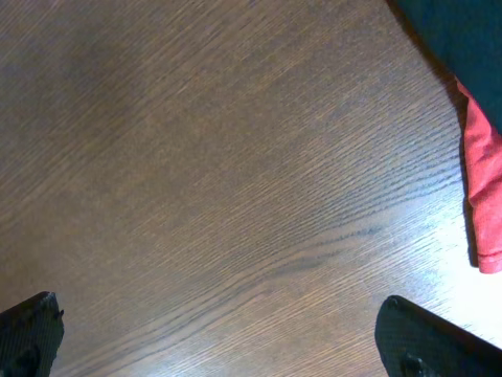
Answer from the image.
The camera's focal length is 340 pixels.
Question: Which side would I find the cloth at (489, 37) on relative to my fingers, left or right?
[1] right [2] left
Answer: 1

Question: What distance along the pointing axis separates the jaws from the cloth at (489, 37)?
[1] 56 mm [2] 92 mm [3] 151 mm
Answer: 3

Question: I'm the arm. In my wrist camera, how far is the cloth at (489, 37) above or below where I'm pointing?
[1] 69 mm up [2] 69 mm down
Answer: 1

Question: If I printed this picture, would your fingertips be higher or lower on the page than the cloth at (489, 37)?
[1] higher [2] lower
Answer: 2

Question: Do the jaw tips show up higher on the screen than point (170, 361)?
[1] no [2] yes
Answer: 2

